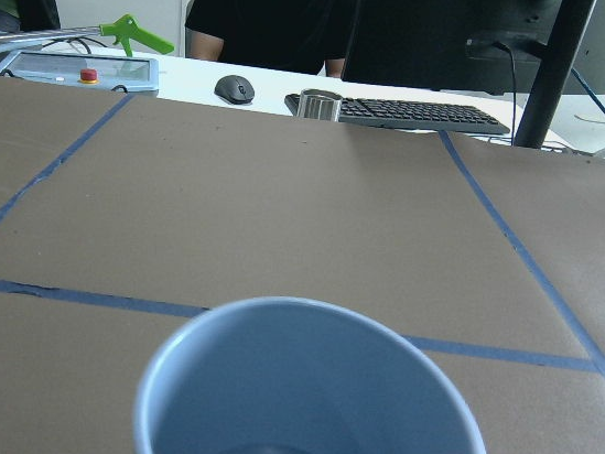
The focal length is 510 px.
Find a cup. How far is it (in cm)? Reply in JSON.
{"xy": [271, 386], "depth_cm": 16.1}
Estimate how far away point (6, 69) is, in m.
0.927
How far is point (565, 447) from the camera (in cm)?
24.3
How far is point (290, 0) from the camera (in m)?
1.421
